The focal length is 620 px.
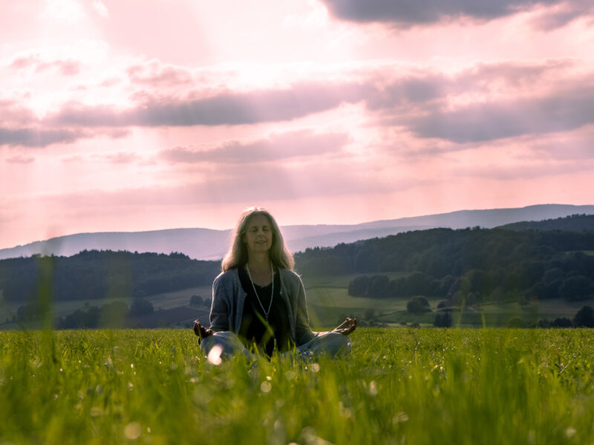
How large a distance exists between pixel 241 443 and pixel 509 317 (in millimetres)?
1548

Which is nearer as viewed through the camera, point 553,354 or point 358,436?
point 358,436

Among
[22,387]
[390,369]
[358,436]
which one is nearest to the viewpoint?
[358,436]

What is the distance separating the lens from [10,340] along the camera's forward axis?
15852 mm

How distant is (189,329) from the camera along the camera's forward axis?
2836 cm

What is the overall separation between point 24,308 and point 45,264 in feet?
0.90

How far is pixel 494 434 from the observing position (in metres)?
2.53

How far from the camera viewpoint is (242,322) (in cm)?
970

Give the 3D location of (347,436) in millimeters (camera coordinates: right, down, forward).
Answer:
(226, 964, 2795)

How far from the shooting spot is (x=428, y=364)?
649 cm

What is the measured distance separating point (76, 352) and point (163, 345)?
1.71 m

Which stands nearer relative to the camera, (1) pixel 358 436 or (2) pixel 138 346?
(1) pixel 358 436

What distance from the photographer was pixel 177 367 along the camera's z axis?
422cm

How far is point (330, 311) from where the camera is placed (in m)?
4.04

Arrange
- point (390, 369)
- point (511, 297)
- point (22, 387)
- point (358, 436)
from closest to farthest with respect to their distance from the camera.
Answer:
point (358, 436) < point (511, 297) < point (22, 387) < point (390, 369)

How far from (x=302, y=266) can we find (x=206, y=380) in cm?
319

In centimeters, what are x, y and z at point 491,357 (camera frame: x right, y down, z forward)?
(118, 81, 375)

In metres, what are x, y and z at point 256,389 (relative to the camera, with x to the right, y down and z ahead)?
(-0.25, 1.02, 3.80)

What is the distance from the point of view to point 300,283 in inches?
400

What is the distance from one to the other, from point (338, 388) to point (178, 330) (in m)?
24.0

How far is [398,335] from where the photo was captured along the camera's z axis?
20.8m

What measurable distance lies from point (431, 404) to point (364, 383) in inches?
24.6

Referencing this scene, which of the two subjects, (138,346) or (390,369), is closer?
(390,369)
